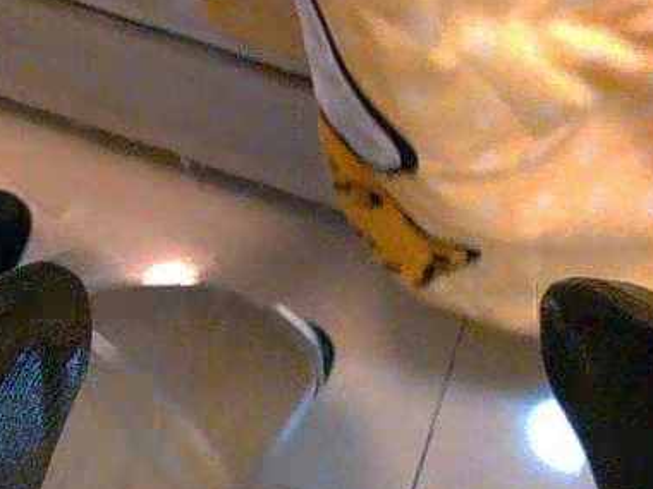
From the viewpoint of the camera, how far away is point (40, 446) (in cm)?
8.2

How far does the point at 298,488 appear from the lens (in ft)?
2.12

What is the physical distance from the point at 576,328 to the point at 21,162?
0.68 meters

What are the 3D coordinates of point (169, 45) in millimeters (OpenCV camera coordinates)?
(-99, -125, 429)

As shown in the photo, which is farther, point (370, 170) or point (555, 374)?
point (370, 170)

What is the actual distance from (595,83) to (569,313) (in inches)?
6.73

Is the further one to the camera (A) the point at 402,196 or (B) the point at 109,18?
(B) the point at 109,18

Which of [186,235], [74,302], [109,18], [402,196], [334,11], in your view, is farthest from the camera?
[186,235]

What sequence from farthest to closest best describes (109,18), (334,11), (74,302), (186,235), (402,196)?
(186,235)
(109,18)
(402,196)
(334,11)
(74,302)

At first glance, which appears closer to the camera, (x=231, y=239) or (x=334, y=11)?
(x=334, y=11)

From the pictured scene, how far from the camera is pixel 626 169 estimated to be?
271 millimetres

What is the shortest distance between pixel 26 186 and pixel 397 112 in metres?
0.56

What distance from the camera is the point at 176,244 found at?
2.212ft

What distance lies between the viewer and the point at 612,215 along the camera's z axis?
0.943 feet

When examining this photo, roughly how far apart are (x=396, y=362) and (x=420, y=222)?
40.6cm

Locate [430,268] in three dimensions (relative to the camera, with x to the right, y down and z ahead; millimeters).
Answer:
(46, 11, 320)

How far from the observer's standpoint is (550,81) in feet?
0.82

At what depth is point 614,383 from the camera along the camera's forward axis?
9.0 centimetres

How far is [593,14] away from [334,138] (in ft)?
0.33

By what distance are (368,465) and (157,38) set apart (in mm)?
427

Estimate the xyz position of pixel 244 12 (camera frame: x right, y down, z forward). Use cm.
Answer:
(-3.8, -10.6, 31.6)

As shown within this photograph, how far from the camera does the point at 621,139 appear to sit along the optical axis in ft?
0.86

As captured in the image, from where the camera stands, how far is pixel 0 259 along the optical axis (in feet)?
2.10
